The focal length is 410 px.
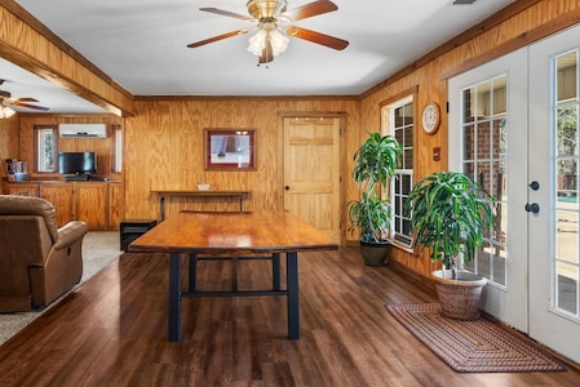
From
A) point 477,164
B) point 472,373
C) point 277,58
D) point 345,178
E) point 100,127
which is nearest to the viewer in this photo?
point 472,373

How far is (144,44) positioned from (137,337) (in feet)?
8.52

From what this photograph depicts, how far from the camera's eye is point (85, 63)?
4.13 meters

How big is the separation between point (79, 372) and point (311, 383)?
1.31 m

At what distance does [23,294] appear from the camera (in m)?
3.07

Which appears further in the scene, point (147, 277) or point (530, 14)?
point (147, 277)

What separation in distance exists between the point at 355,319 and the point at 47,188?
21.5ft

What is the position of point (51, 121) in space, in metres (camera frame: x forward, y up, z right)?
(7.67, 1.43, -4.77)

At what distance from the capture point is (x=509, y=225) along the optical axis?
318cm

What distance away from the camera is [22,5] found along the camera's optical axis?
108 inches

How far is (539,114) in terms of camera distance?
287 cm

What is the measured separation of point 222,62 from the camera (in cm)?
438

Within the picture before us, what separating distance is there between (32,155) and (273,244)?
7.41m

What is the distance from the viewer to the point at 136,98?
609 cm

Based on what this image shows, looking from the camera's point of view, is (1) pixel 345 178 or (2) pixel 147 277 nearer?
(2) pixel 147 277

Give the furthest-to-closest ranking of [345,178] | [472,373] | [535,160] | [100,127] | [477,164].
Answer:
[100,127] > [345,178] > [477,164] > [535,160] > [472,373]

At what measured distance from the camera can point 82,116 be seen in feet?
25.4

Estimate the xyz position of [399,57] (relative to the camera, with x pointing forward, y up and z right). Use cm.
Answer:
(445, 144, 113)

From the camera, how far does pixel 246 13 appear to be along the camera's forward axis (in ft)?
10.1

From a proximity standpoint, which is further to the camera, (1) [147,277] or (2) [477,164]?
(1) [147,277]

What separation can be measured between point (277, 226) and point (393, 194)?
2929mm

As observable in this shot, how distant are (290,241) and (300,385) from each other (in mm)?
767

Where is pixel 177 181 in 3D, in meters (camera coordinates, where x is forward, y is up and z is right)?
(6.26, 0.19, -1.78)
